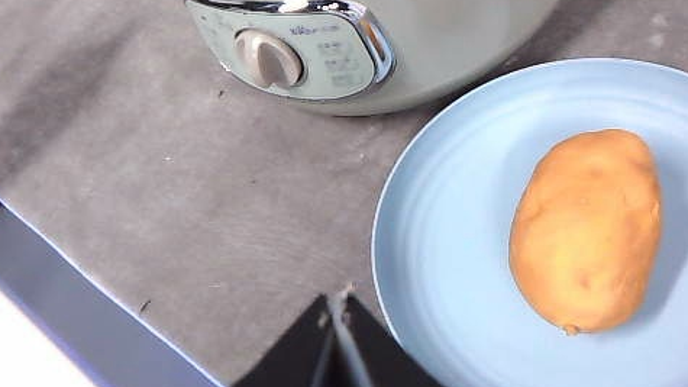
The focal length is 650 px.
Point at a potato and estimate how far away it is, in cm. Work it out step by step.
Location: (585, 228)
Edge pixels: (585, 132), (585, 332)
Size in the image = 332 − 132 = 200 px
Real size ≈ 8.8 cm
Depth = focal length × real size / size in the image = 650 × 8.8 / 200 = 28.6 cm
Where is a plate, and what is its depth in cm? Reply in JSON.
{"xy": [455, 260], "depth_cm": 34.2}
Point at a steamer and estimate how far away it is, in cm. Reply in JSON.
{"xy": [441, 0], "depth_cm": 31.7}
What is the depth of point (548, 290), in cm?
27.6
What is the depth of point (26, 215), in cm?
47.2
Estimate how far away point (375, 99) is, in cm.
36.5
